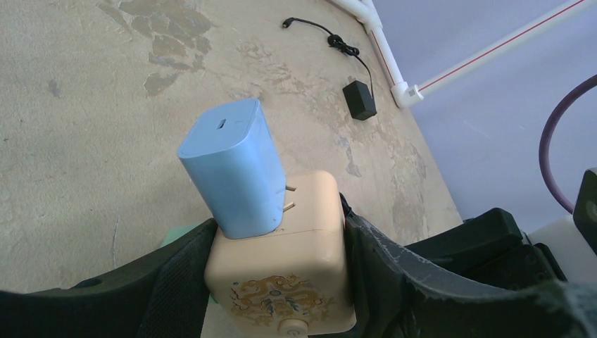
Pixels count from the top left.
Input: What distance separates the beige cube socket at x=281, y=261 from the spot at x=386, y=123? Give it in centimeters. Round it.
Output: 47 cm.
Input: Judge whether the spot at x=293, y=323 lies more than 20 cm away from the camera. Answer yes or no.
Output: No.
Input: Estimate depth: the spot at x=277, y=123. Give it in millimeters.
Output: 305 mm.
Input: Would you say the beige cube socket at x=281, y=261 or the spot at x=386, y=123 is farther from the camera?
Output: The spot at x=386, y=123.
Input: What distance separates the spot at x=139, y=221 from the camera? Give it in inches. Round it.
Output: 7 in.
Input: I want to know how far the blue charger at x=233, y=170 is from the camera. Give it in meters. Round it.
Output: 0.10 m.
